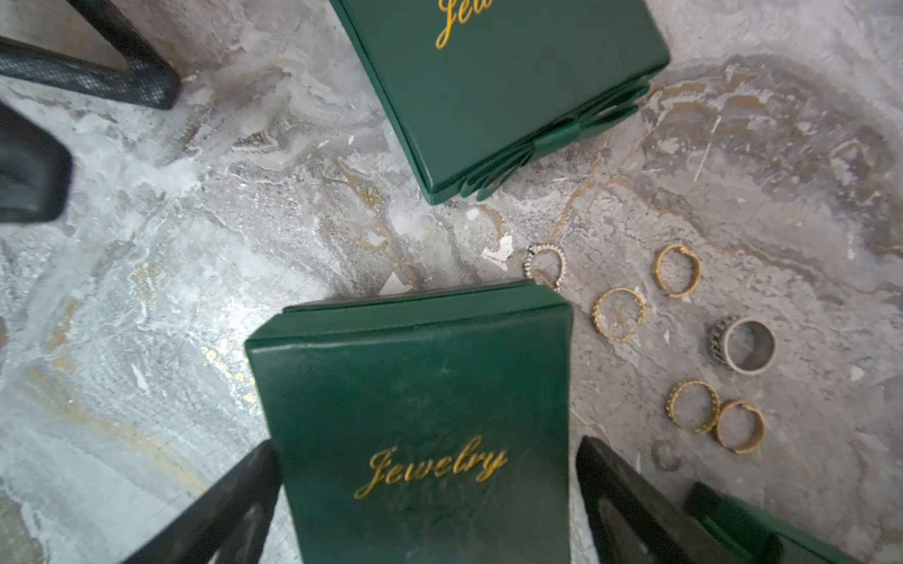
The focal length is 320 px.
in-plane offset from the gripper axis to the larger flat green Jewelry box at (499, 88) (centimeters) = right 1.9; up 9.3
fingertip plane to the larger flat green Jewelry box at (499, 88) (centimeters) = 4.9
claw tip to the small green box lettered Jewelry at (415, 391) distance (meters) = 0.027
